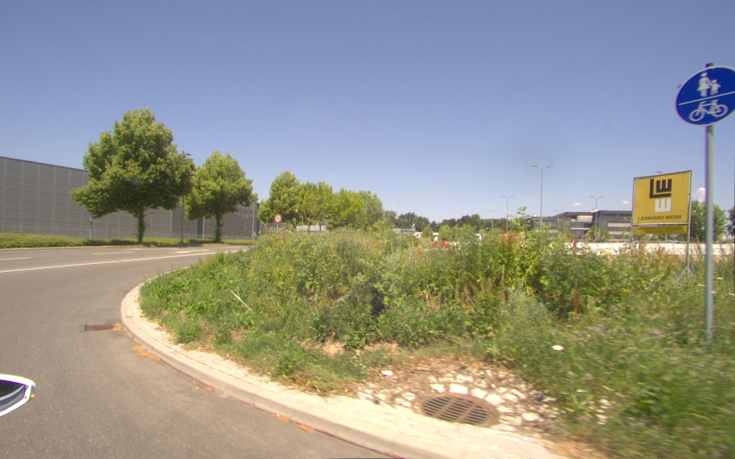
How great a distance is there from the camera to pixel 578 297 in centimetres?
524

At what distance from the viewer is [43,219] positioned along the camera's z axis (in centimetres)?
3705

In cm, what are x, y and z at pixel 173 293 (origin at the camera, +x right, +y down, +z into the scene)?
(-456, 130, 884)

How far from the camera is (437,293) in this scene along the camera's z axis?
7.47 metres

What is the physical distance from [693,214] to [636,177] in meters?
1.58

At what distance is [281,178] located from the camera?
178 feet

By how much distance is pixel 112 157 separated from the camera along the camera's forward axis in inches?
1089

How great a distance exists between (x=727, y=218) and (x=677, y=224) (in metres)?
81.2

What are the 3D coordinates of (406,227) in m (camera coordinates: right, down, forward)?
(6.78, -1.47, 66.19)

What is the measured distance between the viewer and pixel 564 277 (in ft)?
18.5

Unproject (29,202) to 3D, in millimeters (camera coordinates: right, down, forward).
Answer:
(-32542, -3179, 36094)

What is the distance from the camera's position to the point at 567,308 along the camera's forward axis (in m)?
5.56

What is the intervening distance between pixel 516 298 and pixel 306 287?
3960 mm

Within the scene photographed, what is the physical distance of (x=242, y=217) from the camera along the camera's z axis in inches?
2564

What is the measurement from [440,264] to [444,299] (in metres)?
0.69

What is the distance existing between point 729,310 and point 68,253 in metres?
26.1

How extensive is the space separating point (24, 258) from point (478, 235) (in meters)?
20.2

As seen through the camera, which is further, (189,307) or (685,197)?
(685,197)

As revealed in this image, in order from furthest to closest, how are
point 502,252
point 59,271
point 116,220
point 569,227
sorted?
point 116,220 > point 59,271 > point 569,227 > point 502,252

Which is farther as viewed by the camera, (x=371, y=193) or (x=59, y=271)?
(x=371, y=193)

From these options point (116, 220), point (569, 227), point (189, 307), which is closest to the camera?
point (189, 307)

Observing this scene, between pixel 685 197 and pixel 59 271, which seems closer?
pixel 685 197

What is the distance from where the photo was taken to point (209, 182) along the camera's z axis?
3690 centimetres
